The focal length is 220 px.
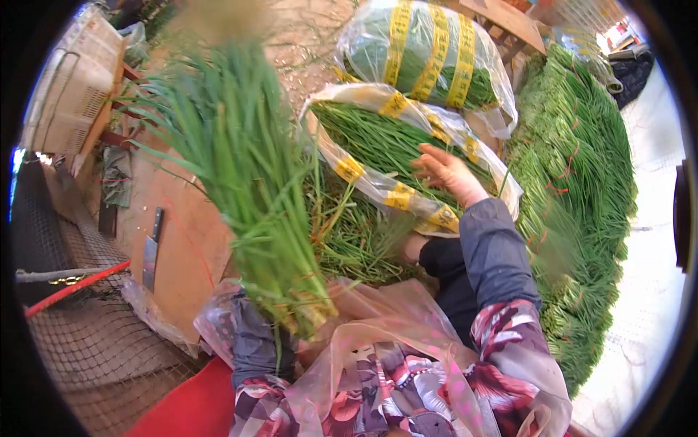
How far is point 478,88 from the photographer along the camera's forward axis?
22.06 inches

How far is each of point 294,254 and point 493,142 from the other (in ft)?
2.884

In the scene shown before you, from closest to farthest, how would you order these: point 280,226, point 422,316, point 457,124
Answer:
point 280,226 → point 422,316 → point 457,124

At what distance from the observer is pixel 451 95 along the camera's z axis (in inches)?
24.23

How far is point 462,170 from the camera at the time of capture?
0.331 m

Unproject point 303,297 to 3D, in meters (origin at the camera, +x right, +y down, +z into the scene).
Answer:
(-0.060, 0.099, 0.261)

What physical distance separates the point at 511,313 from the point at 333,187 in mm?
581

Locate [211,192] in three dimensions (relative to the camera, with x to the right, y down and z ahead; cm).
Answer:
(-14.5, -2.6, 19.8)

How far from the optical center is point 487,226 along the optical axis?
0.290 metres

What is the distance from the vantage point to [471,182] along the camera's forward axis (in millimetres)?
321

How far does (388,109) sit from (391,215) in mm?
320

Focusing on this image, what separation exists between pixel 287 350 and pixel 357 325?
17.3 cm

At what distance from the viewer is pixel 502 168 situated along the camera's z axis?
17.80 inches

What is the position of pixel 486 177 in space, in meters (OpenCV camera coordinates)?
(0.394, -0.116, 0.562)

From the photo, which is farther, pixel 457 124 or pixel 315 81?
pixel 315 81

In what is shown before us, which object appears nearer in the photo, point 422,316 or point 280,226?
point 280,226

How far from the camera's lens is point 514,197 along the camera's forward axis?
415 millimetres

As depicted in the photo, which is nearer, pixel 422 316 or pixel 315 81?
pixel 422 316

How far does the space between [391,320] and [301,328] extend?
0.192 meters

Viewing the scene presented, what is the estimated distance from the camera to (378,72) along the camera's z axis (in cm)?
58.0

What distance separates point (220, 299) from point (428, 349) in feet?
1.217

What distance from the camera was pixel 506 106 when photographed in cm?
50.7

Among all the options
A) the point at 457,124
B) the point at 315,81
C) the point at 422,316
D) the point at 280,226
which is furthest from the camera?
the point at 315,81
